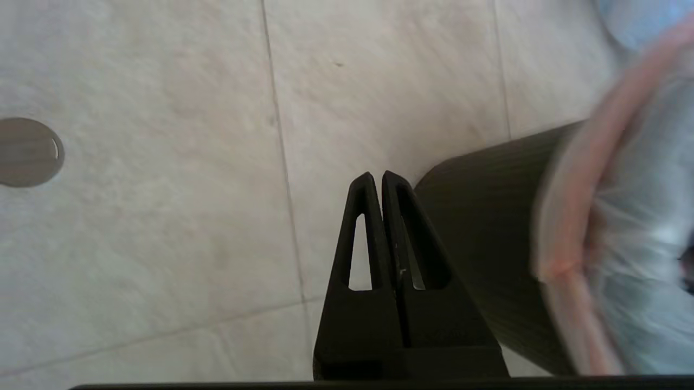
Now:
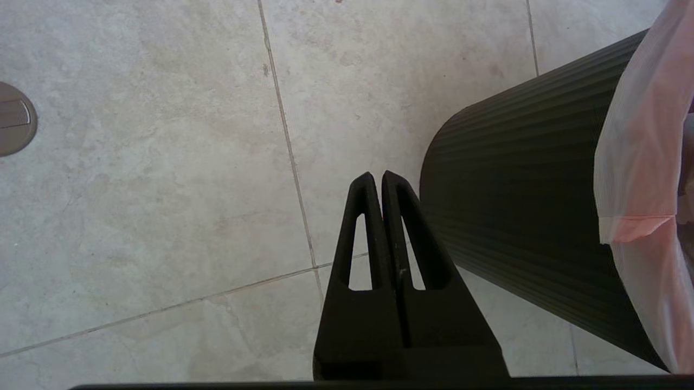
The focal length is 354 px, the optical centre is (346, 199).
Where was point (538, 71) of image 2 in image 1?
[510, 134]
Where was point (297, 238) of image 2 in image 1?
[289, 272]
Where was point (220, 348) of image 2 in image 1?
[210, 374]
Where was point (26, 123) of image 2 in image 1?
[54, 158]
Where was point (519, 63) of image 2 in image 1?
[493, 124]
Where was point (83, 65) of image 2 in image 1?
[110, 109]
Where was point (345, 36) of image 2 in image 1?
[342, 94]
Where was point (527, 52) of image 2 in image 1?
[500, 115]
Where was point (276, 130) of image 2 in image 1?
[277, 174]
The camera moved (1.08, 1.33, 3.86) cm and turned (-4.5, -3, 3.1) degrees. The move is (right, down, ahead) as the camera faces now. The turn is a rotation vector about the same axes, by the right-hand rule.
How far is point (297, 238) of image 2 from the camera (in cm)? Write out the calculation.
In image 1: (289, 272)
Lens distortion: small
With the camera's turn undone = (289, 272) rotated by (4.5, 3, -3.1) degrees = (312, 245)
Parallax in x = 312 − 297 = 15 px
Pixels from centre = 312 − 346 = -34 px
Depth = (focal length × move right − pixels from centre × move ahead) ÷ parallax = (354 × 1.08 − (-34) × 3.86) ÷ 15 = (382.32 − (-131.24)) ÷ 15 = 513.56 ÷ 15 = 34.2 cm
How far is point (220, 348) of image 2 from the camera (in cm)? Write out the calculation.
In image 1: (210, 374)
Lens distortion: small
With the camera's turn undone = (210, 374) rotated by (4.5, 3, -3.1) degrees = (244, 344)
Parallax in x = 244 − 220 = 24 px
Pixels from centre = 244 − 346 = -102 px
Depth = (focal length × move right − pixels from centre × move ahead) ÷ parallax = (354 × 1.08 − (-102) × 3.86) ÷ 24 = (382.32 − (-393.72)) ÷ 24 = 776.04 ÷ 24 = 32.3 cm
